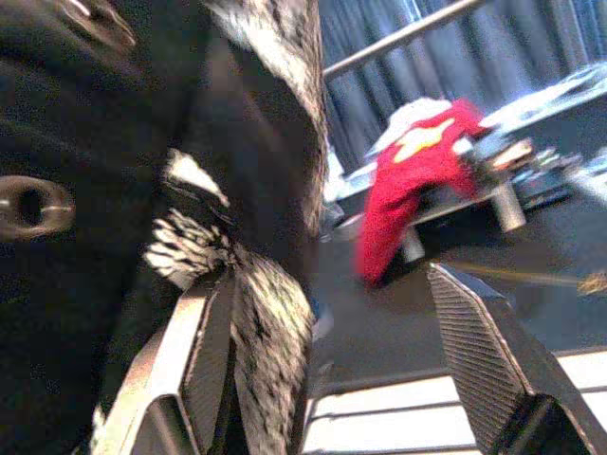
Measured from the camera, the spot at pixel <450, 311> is 102 millimeters away.
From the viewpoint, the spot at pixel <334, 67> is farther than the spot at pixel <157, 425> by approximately 698 millimeters.
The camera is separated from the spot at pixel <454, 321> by 99 millimeters.
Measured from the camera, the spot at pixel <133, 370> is 71 millimeters away.
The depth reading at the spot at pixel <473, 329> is 87 millimeters.
